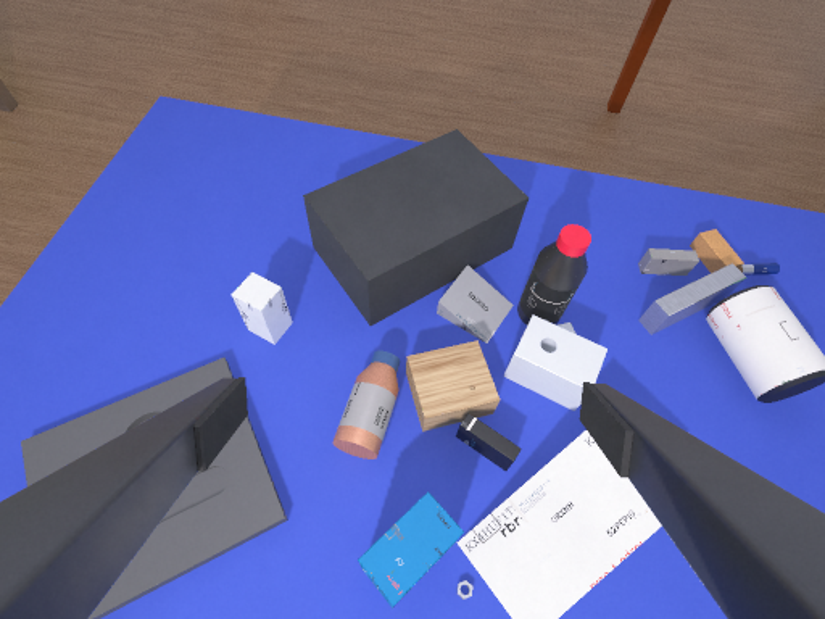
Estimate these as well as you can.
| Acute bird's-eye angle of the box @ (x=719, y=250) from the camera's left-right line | 71 deg |
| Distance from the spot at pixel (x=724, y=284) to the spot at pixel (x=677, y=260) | 0.058 m |
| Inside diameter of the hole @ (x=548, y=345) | 0.017 m |
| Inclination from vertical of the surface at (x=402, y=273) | 1 deg |
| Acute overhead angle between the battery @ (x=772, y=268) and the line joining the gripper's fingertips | 5 deg |
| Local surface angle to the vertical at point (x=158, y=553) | 90 deg |
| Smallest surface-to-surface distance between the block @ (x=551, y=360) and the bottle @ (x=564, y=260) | 0.020 m |
